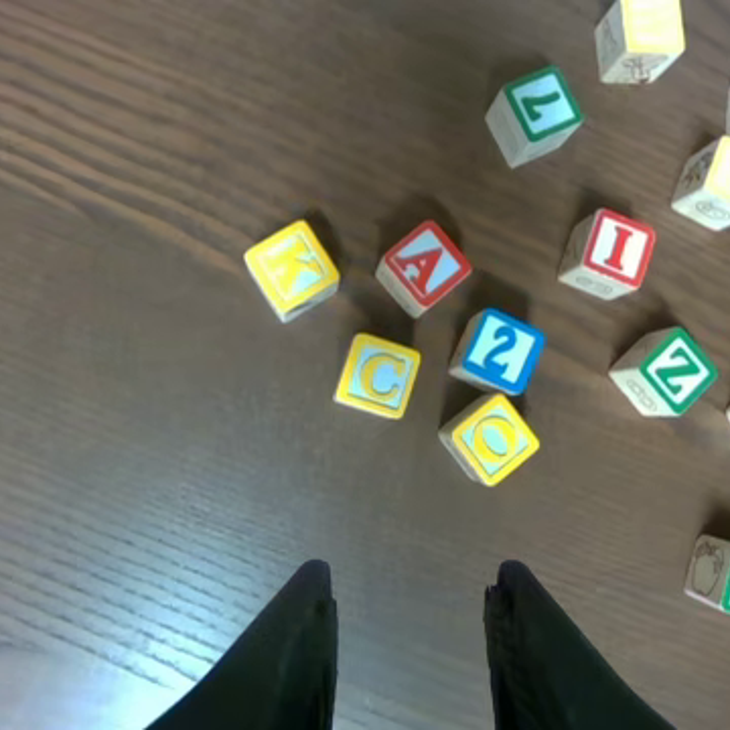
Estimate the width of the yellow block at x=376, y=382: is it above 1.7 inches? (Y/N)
N

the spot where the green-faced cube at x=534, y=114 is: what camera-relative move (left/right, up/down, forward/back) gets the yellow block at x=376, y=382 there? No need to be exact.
right: 3 inches, up: 5 inches and forward: 1 inch

